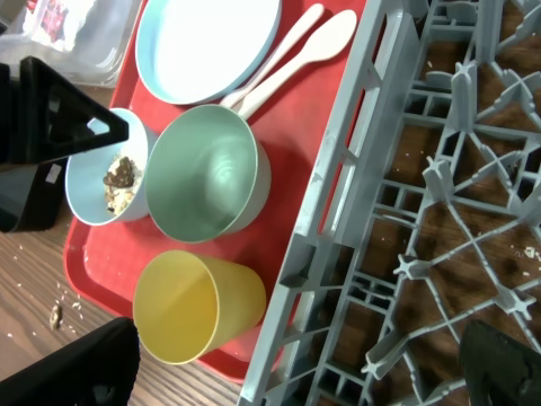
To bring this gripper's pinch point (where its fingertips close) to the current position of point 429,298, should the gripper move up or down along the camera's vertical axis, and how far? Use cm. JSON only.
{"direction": "down", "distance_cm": 3.2}

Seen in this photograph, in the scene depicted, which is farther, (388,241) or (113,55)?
(113,55)

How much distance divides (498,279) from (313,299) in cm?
11.9

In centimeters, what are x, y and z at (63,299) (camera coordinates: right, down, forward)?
(-24.1, 11.3, 44.5)

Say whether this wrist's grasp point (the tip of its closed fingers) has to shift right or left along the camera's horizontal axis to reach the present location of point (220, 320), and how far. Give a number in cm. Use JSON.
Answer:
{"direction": "left", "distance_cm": 3.9}

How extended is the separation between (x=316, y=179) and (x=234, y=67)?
216 mm

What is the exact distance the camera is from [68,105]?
9.86 inches

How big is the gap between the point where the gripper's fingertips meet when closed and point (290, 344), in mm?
143

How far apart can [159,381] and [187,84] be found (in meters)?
0.300

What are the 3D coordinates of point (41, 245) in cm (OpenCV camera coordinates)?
(-28.9, 5.3, 48.3)

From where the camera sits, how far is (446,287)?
0.799ft

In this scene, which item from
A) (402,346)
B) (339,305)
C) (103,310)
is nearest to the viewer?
(402,346)

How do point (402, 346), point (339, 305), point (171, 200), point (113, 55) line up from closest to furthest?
point (402, 346) → point (339, 305) → point (171, 200) → point (113, 55)

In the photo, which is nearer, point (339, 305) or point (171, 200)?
point (339, 305)

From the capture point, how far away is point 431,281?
23.9cm

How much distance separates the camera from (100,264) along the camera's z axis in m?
0.418

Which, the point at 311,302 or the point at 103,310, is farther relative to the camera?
the point at 103,310

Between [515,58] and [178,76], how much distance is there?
0.319 metres

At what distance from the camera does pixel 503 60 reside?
0.803 ft

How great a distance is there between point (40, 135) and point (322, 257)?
187 mm

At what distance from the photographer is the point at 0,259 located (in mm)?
521

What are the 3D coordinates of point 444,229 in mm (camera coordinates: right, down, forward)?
(122, 19, 247)

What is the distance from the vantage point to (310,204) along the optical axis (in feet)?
0.653

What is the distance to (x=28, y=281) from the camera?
48.3cm

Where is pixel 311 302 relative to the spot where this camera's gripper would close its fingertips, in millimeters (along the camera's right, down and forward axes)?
(19, 28, 132)

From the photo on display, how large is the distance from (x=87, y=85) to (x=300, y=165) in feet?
1.104

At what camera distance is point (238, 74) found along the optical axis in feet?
1.144
